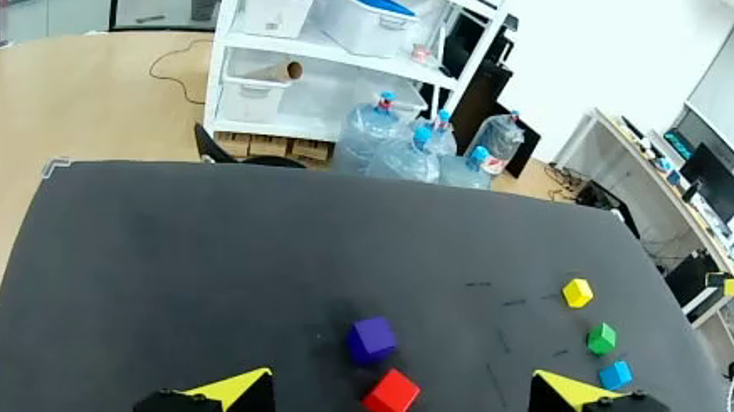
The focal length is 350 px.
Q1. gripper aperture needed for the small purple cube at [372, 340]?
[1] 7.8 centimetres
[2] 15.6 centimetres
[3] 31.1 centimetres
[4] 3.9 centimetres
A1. [4] 3.9 centimetres

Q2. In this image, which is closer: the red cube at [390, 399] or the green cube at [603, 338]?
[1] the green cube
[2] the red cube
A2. [2] the red cube

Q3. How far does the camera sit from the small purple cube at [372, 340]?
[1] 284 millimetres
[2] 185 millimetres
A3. [1] 284 millimetres

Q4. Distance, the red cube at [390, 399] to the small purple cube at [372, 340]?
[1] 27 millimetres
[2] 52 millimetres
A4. [2] 52 millimetres

